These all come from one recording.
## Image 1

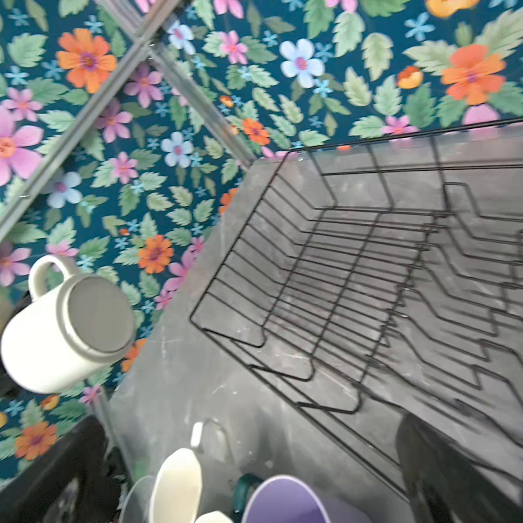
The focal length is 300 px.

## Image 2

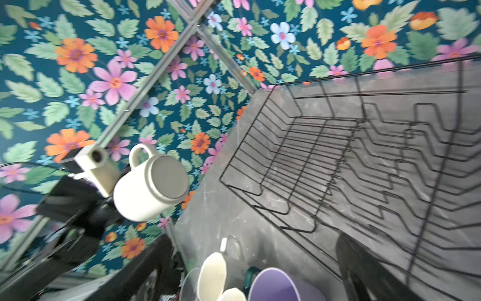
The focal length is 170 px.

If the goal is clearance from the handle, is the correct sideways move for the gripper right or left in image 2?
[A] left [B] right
B

